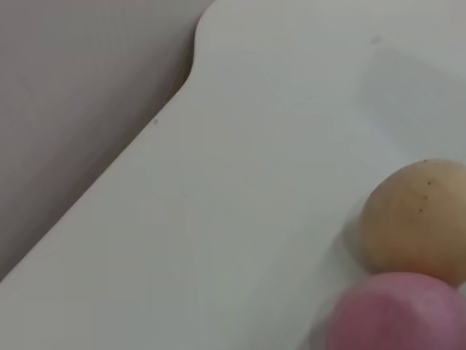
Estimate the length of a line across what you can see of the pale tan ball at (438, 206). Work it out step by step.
Physical size ≈ 5.1 cm
Endpoints: (425, 273), (448, 161)
Size in the image = √((448 − 425)² + (273 − 161)²) = 114 px
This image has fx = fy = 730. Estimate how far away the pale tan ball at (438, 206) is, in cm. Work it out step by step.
Depth = focal length × physical size / size in the image = 730 × 5.1 / 114 = 32.7 cm
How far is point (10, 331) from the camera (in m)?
0.343
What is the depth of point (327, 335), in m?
0.309
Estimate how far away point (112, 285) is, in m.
0.352
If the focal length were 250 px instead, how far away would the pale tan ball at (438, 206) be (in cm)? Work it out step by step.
Depth = focal length × physical size / size in the image = 250 × 5.1 / 114 = 11.2 cm
